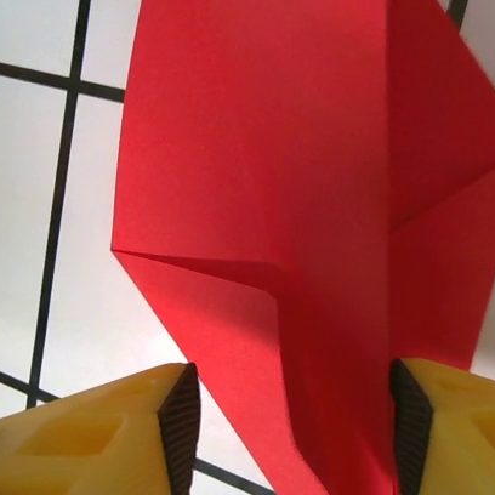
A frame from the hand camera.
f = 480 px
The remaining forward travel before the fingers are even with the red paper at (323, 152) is 0.03 m.
